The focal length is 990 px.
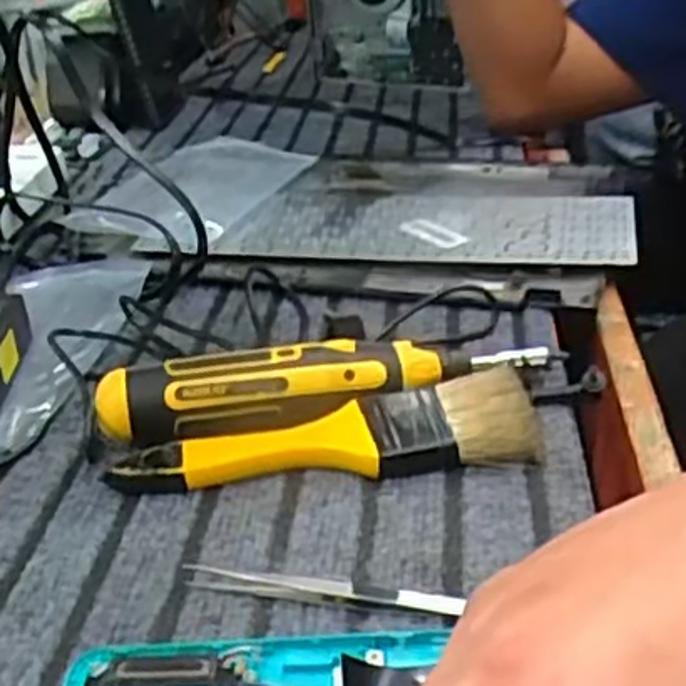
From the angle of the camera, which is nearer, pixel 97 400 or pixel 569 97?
pixel 97 400

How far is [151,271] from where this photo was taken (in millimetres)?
625

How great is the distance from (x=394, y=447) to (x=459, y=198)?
30.8 centimetres

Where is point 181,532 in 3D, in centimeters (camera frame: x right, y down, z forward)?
(-6.8, 8.0, 41.4)

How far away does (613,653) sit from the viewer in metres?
0.216

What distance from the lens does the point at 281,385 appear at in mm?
458

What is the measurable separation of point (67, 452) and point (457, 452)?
0.612 ft

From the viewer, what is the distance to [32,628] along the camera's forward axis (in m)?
0.371

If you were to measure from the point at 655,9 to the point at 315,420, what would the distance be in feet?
1.680

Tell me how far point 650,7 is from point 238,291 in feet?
1.391

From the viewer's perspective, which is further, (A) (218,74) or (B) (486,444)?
(A) (218,74)

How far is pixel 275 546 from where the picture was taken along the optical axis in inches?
15.86

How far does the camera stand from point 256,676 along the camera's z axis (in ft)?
1.109

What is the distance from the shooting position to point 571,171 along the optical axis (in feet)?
2.403

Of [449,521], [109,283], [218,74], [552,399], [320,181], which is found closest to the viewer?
[449,521]

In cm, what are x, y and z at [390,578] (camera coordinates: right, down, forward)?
(1.8, 9.1, 38.5)

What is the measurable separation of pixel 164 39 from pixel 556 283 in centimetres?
70.4

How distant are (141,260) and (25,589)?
29.6 cm

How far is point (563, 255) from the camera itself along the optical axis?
1.974ft

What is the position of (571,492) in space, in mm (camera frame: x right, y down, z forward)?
(97, 63, 425)

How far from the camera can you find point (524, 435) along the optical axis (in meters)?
0.433

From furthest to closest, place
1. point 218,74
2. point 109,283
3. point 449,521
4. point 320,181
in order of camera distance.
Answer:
point 218,74 > point 320,181 > point 109,283 > point 449,521

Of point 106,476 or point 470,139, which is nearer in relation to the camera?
point 106,476
